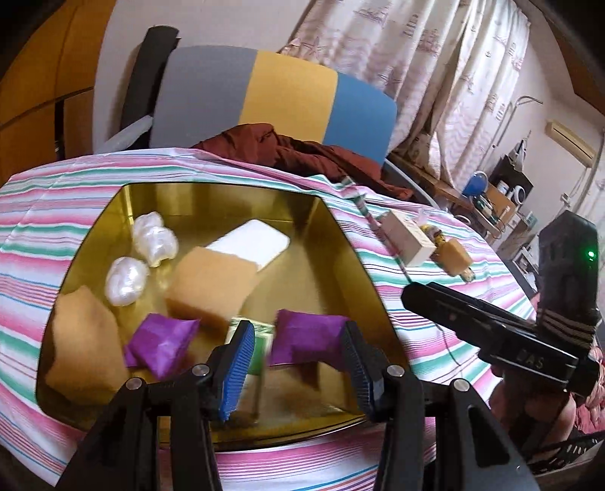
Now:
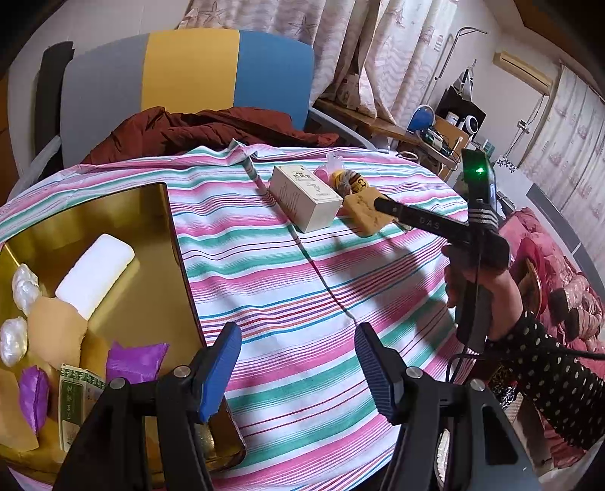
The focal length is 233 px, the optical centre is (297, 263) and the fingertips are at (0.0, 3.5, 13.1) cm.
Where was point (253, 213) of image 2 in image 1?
[371, 242]
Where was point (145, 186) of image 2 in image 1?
[298, 193]
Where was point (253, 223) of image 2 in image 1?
[373, 250]
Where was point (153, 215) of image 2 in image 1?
[295, 220]
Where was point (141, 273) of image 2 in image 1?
[291, 263]
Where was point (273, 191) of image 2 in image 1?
[384, 229]
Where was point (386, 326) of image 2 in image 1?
[457, 343]
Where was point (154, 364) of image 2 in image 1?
[338, 329]
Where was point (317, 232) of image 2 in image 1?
[415, 268]
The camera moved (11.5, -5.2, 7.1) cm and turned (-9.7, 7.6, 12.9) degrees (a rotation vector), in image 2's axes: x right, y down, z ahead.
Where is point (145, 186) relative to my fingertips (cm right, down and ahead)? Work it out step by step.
Same point in image 1: (298, 193)
Lens distortion: too large to triangulate
Depth by eye ≈ 21.4 cm
Right of the camera ≈ -17.3 cm
Down from the camera ≈ -8.8 cm
From the fingertips = (right, down, depth) − fingertips = (-17.3, -8.8, 21.4) − (0.0, 3.5, 13.1) = (-17.3, -12.3, 8.3) cm
If I closed now, would that point be between the fingertips? no
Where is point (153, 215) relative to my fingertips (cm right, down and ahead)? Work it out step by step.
Same point in image 1: (295, 220)
Lens distortion: too large to triangulate
Depth by eye ≈ 24.4 cm
Right of the camera ≈ -17.8 cm
Down from the camera ≈ -6.1 cm
From the fingertips = (right, down, depth) − fingertips = (-17.8, -6.1, 24.4) − (0.0, 3.5, 13.1) = (-17.8, -9.6, 11.3) cm
If I closed now, would that point be between the fingertips? no
